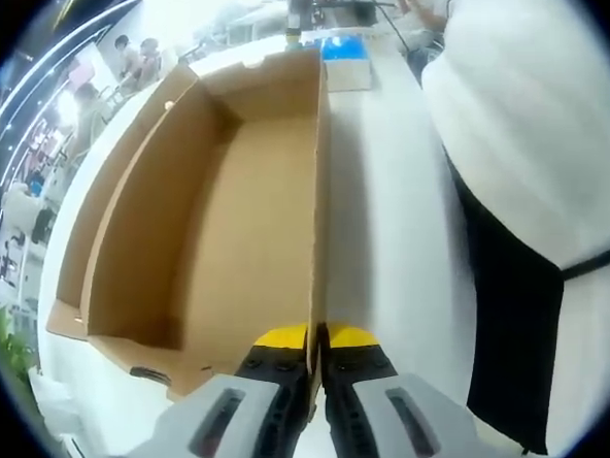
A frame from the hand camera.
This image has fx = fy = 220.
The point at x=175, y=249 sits 7.4 in from the camera.
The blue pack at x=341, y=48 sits 8.5 in from the camera.
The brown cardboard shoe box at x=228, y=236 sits 7.5 in from the camera.
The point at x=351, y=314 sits 5.9 in from the camera.
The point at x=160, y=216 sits 6.6 in from the camera.
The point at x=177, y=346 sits 5.8 in from the camera.
